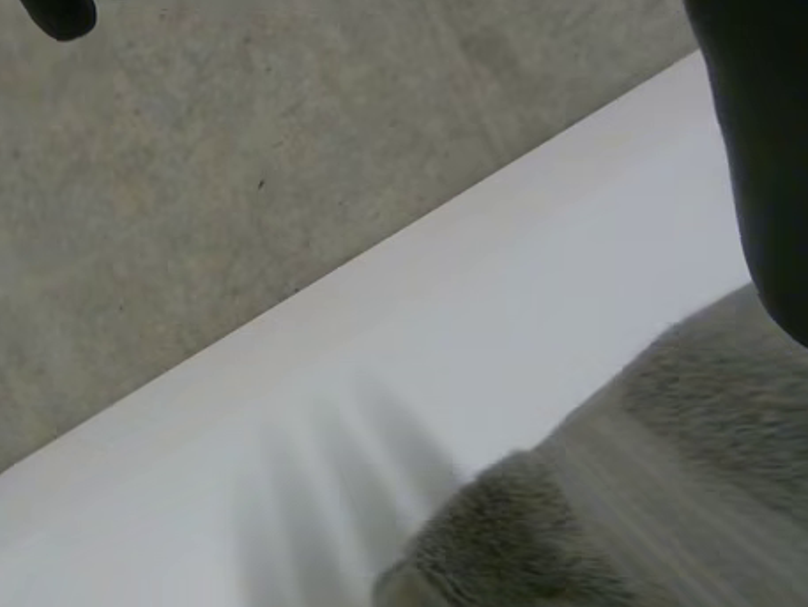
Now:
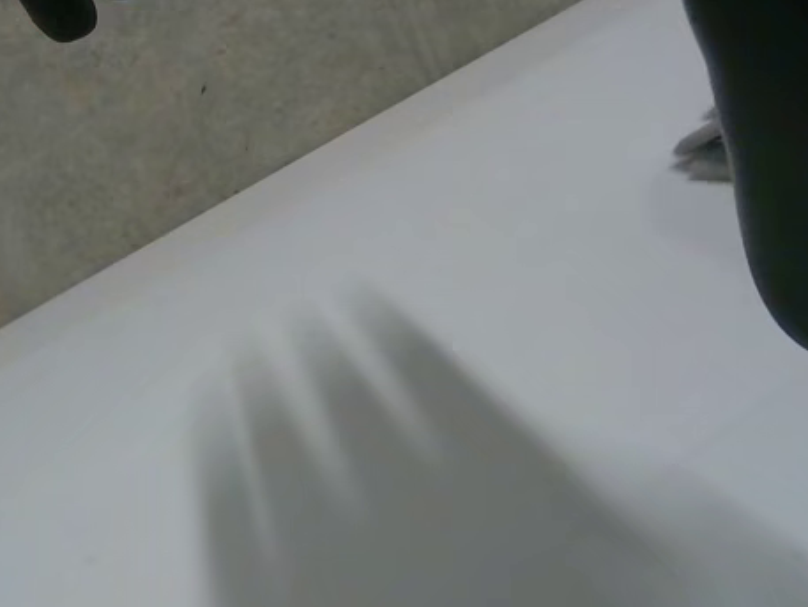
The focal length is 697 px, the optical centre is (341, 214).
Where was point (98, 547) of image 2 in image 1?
out of view
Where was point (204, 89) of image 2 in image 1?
[261, 183]
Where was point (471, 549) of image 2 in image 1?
out of view
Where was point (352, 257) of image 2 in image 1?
[461, 405]
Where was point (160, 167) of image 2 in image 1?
[215, 266]
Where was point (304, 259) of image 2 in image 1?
[399, 399]
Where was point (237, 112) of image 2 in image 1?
[297, 206]
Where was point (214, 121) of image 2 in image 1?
[272, 216]
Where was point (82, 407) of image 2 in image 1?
[157, 587]
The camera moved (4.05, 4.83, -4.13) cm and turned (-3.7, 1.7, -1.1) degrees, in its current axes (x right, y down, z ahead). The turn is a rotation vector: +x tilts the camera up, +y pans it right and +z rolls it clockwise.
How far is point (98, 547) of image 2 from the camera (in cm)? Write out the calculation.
Match in image 1: out of view, so can't triangulate
Estimated depth ≈ 25.1 cm
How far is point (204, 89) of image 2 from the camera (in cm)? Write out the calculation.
Match in image 1: (261, 183)
Lens distortion: small
With the camera's turn undone = (261, 183) rotated by (3.7, -1.7, 1.1) degrees = (241, 136)
Disparity in y = 136 - 89 = 47 px
Pixels from centre = 136 - 214 = -78 px
Depth = (focal length · move down - pixels from centre · move ahead) / disparity = (697 · 4.83 - (-78) · (-4.13)) / 47 = (3366.51 - 322.14) / 47 = 3044.37 / 47 = 64.8 cm
